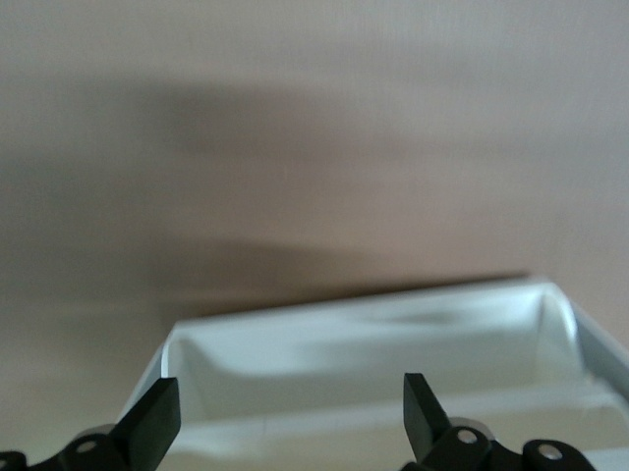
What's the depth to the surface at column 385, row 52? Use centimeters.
19.7 cm

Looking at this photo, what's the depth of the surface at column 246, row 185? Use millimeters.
228 mm

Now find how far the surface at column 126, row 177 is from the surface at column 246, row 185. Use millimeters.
71 mm

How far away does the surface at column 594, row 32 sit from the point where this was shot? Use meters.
0.194 m

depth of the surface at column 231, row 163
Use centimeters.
22.2 cm

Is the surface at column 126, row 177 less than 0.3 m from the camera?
yes

